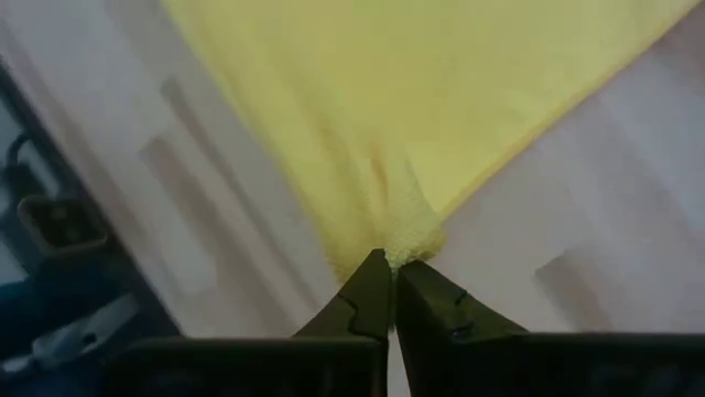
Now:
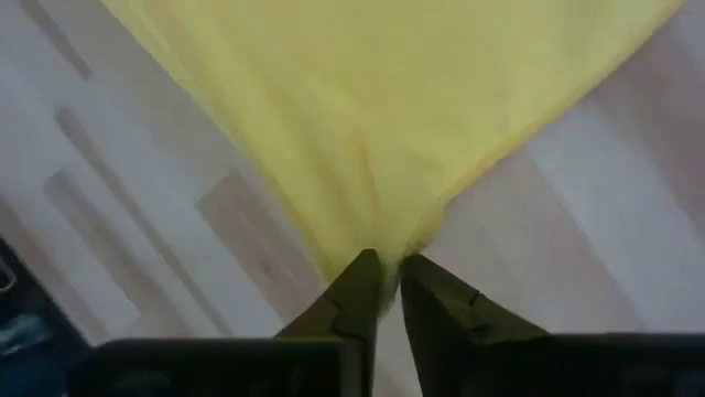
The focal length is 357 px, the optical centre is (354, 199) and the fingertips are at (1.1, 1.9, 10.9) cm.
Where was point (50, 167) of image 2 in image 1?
[148, 133]
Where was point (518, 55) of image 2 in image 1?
out of view
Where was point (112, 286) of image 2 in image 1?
[193, 244]
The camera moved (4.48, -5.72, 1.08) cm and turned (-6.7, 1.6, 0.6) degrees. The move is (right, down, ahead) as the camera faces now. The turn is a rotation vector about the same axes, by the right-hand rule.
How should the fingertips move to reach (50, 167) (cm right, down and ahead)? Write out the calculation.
In image 1: (148, 133)
Lens distortion: small
Without the rotation = (148, 133) rotated by (6.7, -1.6, -0.6) degrees = (127, 89)
Shift in y = 89 - 167 = -78 px
Pixels from centre = 89 - 199 = -110 px
Depth = (focal length * move down - pixels from centre * move ahead) / shift = (357 * (-5.72) - (-110) * 1.08) / (-78) = (-2042.04 - (-118.8)) / (-78) = -1923.24 / (-78) = 24.7 cm
Right of the camera ≈ -21.4 cm
Down from the camera ≈ -2.3 cm
From the fingertips = (right, down, depth) - fingertips = (-21.4, -2.3, 24.7) - (1.1, 1.9, 10.9) = (-22.5, -4.2, 13.8) cm
Would closing now pinch that exact spot? no
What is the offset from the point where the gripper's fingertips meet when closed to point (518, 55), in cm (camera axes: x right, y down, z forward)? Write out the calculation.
In image 1: out of view, so can't triangulate
Depth by eye ≈ 17.2 cm
Right of the camera = (x - centre x) * depth / focal length = (518 - 354) * 17.2 / 357 = 7.9 cm
Down from the camera = (y - centre y) * depth / focal length = (55 - 199) * 17.2 / 357 = -6.9 cm
From the fingertips = (right, down, depth) - fingertips = (7.9, -6.9, 17.2) - (1.1, 1.9, 10.9) = (6.8, -8.8, 6.3) cm
Would closing now pinch that exact spot? no
